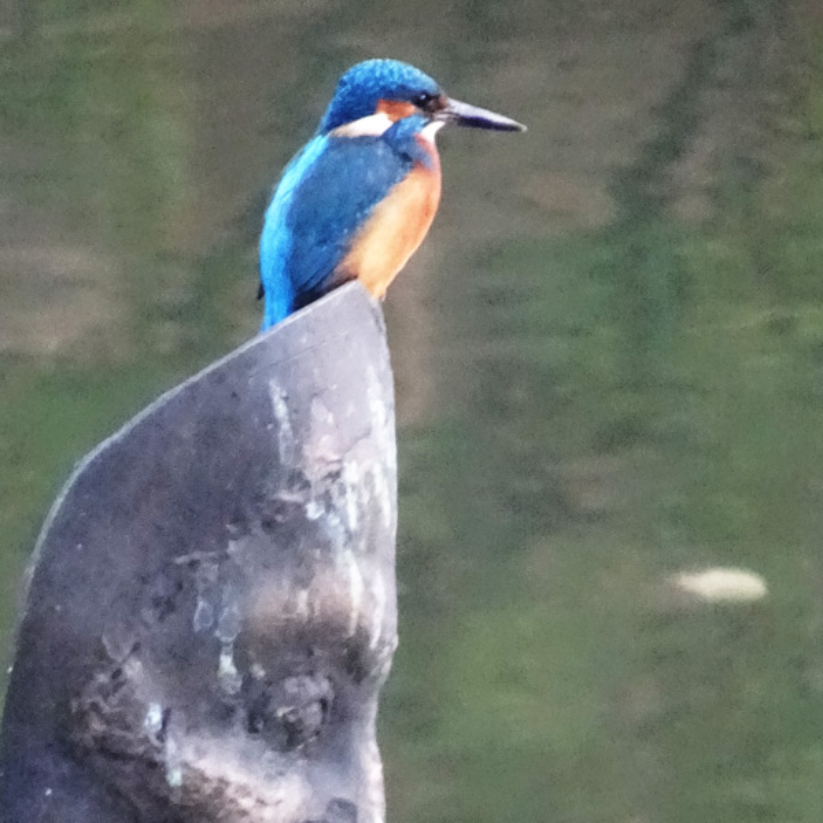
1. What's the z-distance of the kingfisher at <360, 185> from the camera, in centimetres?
Its depth is about 74.8 cm.
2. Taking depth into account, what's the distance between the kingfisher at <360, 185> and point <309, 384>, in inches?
It comes to 6.6 in.
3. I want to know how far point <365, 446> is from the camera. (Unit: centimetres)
61.5 cm or so.
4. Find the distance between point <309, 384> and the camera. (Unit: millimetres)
Point <309, 384> sits about 600 mm away.
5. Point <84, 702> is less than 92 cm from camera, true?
Yes
